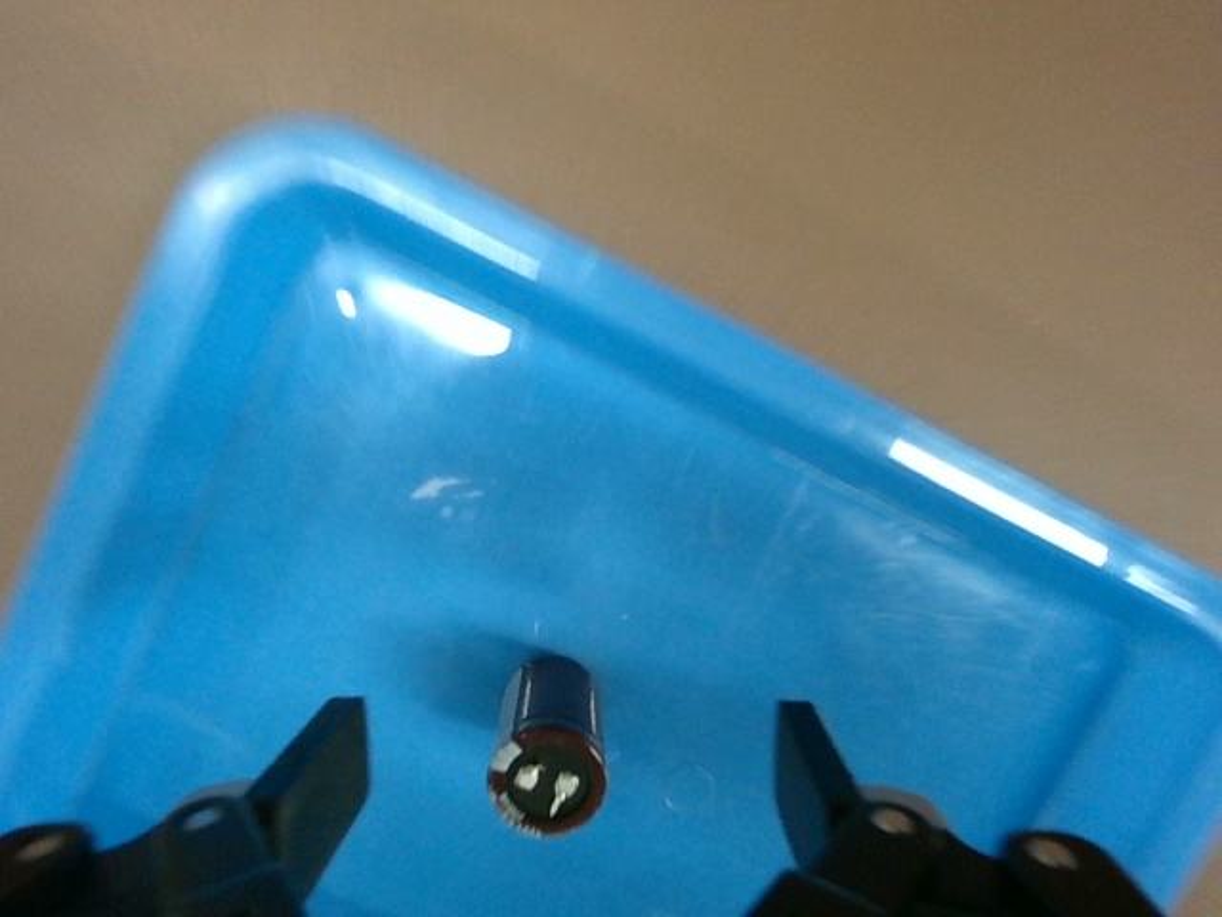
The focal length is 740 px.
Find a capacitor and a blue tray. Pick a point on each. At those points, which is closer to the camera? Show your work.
Capacitor: pixel (548, 772), depth ≈ 18.4 cm
Blue tray: pixel (405, 447), depth ≈ 21.6 cm
Comparison: 18.4 < 21.6
Answer: capacitor
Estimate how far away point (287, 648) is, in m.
0.223
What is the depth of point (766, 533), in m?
0.226
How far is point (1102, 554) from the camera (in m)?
0.203
